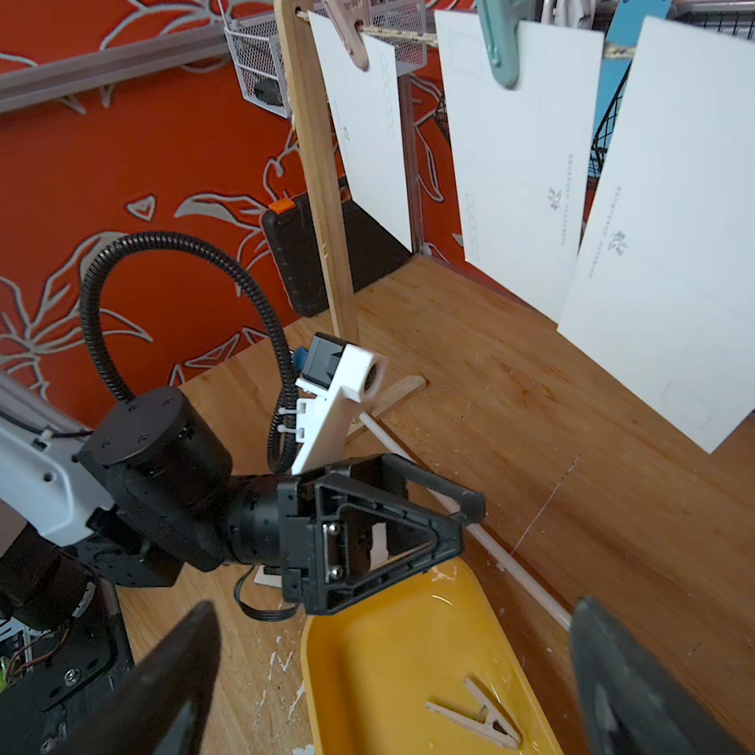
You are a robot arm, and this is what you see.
To point straight at the white clothespin located at [505, 735], the robot's hand shifts in its camera picture down.
In the photo, the white clothespin located at [505, 735] is found to the right of the gripper.
The white clothespin located at [505, 735] lies ahead of the gripper tips, along the gripper axis, by 5.5 inches.
